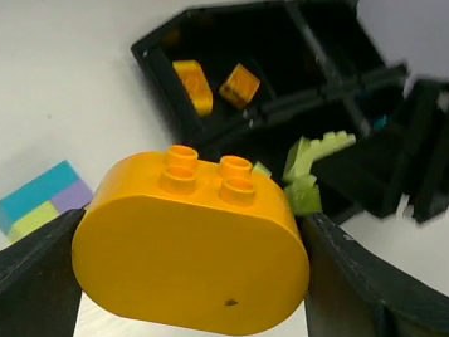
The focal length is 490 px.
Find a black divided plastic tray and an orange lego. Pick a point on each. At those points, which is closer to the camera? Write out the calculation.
Black divided plastic tray: pixel (326, 77), depth ≈ 51.1 cm
Orange lego: pixel (185, 242), depth ≈ 12.3 cm
Comparison: 12.3 < 51.1
Closer: orange lego
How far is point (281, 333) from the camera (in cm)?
44.8
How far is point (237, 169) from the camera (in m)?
0.13
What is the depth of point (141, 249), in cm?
12.4
